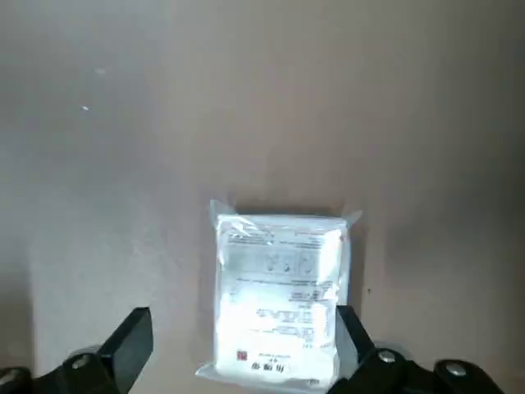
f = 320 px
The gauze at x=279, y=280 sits 30 mm from the gripper's fingertips.
